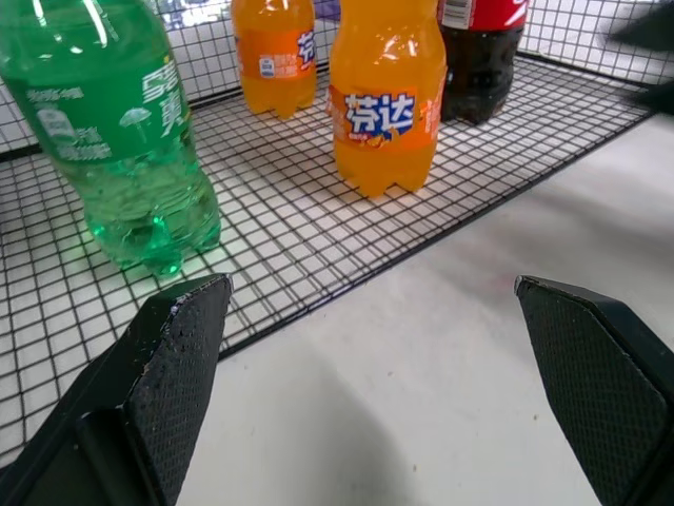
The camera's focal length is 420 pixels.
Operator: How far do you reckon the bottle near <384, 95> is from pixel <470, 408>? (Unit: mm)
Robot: 150 millimetres
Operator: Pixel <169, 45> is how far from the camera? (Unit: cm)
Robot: 16.7 centimetres
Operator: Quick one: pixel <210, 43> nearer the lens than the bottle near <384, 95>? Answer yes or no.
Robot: no
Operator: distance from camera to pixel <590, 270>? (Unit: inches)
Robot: 7.8 inches
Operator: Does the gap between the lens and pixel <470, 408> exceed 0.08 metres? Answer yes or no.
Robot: yes
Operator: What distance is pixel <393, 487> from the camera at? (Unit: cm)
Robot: 13.0 centimetres
